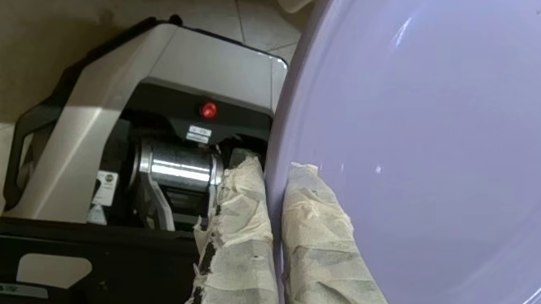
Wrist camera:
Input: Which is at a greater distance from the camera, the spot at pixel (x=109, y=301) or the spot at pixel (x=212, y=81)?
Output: The spot at pixel (x=212, y=81)
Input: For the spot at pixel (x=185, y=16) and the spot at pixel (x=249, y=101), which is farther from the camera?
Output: The spot at pixel (x=185, y=16)
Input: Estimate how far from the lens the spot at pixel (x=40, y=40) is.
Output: 98.6 centimetres
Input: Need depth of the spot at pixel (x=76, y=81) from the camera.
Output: 84.6 centimetres
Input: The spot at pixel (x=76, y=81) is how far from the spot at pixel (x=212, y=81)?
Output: 22.1 centimetres
